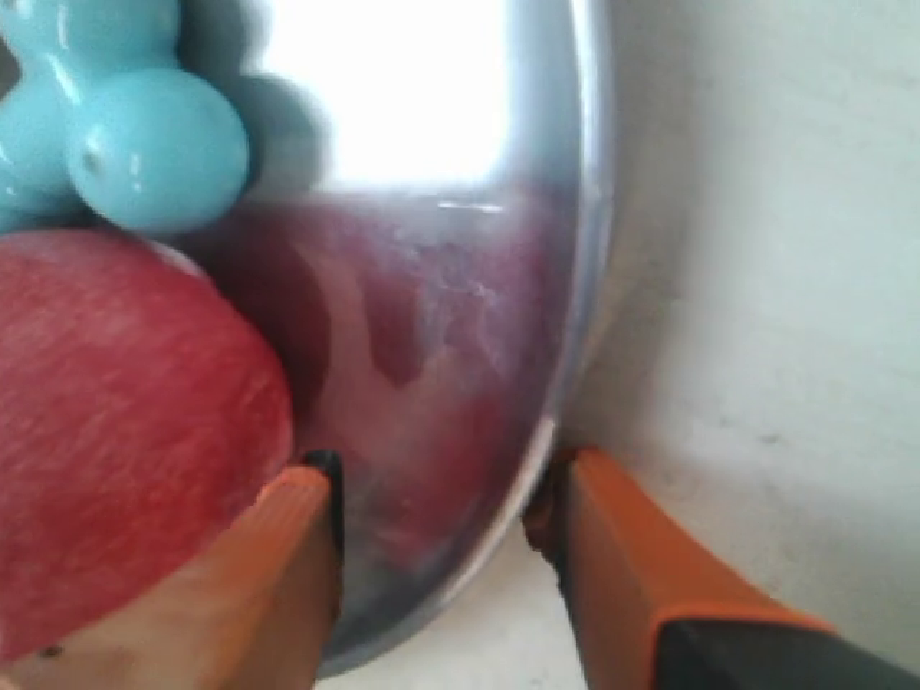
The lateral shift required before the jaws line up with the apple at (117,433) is 2.0 inches left.
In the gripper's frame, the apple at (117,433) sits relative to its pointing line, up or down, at 0.7 inches up.
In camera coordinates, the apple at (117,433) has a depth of 4.3 inches.
